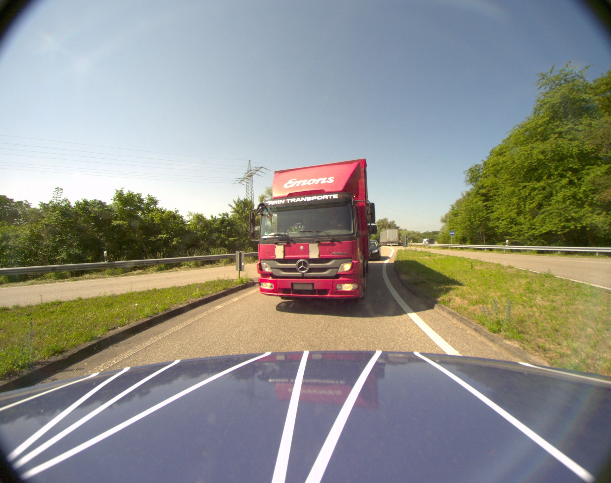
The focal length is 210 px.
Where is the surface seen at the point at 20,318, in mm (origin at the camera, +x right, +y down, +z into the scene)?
(-6611, 1711, 4951)

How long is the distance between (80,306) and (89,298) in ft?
6.49

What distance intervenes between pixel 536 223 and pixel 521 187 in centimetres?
464

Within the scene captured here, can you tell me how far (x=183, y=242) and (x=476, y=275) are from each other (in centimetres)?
2147

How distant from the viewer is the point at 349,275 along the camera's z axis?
402 cm

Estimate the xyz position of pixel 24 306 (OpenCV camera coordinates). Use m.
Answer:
(-8.51, 1.88, 6.47)

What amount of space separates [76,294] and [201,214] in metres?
13.5

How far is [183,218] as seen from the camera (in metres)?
19.5

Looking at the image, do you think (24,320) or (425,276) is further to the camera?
(425,276)

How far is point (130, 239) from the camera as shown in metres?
16.9

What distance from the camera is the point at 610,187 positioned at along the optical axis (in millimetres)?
18098

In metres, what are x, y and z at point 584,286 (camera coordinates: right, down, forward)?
(8.38, 1.28, 6.47)

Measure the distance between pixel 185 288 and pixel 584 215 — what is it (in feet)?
102

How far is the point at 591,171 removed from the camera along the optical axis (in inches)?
747

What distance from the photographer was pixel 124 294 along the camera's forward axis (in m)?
7.60

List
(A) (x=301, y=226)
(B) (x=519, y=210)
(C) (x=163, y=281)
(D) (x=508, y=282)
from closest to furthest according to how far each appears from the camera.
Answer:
(A) (x=301, y=226) < (D) (x=508, y=282) < (C) (x=163, y=281) < (B) (x=519, y=210)

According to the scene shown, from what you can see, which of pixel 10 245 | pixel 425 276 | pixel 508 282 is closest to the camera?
pixel 508 282

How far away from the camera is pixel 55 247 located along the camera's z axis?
14.6m

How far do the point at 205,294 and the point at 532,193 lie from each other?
32.3 metres

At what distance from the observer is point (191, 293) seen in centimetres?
651

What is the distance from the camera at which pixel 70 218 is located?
14.4 metres

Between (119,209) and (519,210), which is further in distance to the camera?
(519,210)

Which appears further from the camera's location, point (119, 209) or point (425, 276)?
point (119, 209)
